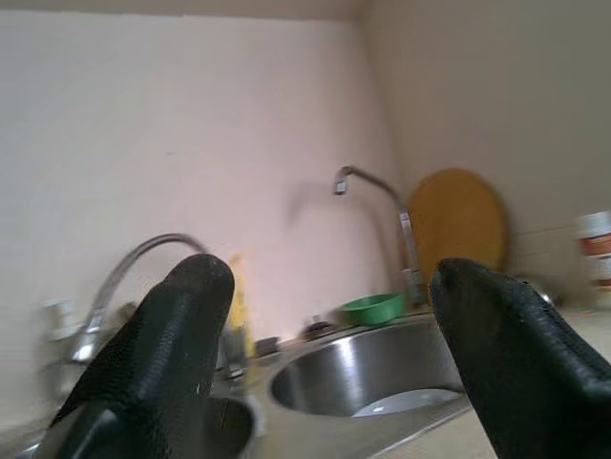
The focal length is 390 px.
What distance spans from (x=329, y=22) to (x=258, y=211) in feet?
1.687

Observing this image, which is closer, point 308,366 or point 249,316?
point 308,366

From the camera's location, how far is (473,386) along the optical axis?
0.270ft

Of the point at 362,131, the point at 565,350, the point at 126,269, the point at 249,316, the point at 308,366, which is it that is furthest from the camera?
the point at 362,131

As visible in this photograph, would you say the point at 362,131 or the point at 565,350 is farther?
the point at 362,131

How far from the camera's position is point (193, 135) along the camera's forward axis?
81.3 cm

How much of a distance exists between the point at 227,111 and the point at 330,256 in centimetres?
38.8

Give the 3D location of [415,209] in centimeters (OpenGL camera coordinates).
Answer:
(23.9, 4.2, -86.8)

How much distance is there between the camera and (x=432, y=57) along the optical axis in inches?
32.24

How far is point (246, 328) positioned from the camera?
2.575ft

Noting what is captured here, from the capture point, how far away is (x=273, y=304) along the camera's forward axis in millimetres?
812

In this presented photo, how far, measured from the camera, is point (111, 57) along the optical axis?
0.809 metres

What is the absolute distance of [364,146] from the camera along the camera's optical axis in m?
0.938

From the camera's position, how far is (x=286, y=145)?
867mm

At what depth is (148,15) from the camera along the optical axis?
832 millimetres

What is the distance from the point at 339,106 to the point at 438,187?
0.307 meters

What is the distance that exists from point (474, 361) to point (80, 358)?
0.516 m

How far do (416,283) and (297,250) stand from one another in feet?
0.887

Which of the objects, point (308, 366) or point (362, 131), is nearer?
point (308, 366)

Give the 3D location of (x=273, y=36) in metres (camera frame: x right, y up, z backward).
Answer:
(-0.080, 0.442, -0.895)

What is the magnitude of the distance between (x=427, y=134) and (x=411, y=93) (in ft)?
0.345

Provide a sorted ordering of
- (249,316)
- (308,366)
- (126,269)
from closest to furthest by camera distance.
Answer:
(126,269)
(308,366)
(249,316)

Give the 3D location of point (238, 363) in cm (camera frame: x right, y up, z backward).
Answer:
(-12.4, -23.8, -68.4)
